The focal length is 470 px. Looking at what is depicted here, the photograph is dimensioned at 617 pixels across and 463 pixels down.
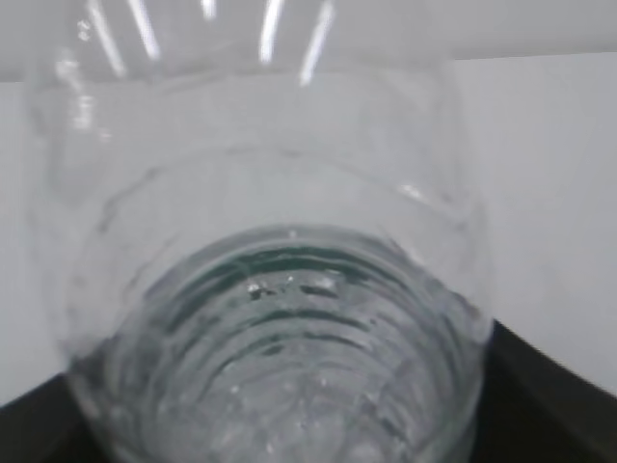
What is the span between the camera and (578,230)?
0.215 m

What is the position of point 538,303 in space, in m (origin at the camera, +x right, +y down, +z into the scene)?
(0.089, 0.035, 0.186)

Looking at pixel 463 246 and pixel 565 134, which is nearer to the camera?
pixel 463 246

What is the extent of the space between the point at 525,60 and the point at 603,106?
7.7 centimetres

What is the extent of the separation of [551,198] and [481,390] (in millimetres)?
168

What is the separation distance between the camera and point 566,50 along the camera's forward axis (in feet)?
1.219

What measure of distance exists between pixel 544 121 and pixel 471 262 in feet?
0.435

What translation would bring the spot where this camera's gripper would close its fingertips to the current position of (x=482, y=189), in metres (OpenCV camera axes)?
(0.089, -0.038, 0.123)

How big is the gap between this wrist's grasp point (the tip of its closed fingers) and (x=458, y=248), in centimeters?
11.5

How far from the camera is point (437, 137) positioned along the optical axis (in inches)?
11.23

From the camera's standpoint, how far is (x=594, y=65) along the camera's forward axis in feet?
1.104

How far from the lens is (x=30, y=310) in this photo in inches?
8.11

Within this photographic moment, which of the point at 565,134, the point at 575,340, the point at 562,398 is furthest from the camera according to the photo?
the point at 565,134

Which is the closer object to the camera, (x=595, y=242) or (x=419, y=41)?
(x=595, y=242)

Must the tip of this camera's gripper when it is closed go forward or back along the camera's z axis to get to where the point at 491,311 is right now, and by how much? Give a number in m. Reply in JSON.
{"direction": "forward", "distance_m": 0.064}

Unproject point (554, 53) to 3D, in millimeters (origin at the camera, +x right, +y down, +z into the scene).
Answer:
(191, -126, 374)

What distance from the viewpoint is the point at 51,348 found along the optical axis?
0.190m

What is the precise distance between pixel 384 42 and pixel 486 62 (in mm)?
78

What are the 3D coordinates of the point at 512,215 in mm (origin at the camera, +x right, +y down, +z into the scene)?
(96, 1, 226)

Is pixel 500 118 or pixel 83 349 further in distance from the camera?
pixel 500 118

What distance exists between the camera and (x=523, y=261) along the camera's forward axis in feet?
0.667

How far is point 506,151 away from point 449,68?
0.115 m

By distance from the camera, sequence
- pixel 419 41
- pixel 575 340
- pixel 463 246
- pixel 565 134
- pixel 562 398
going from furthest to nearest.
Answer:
1. pixel 419 41
2. pixel 565 134
3. pixel 463 246
4. pixel 575 340
5. pixel 562 398

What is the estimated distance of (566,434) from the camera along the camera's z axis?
65 millimetres

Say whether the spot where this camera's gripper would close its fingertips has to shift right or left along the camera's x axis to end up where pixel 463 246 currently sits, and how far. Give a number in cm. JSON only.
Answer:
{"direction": "right", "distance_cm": 7.0}

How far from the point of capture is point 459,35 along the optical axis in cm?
36.5
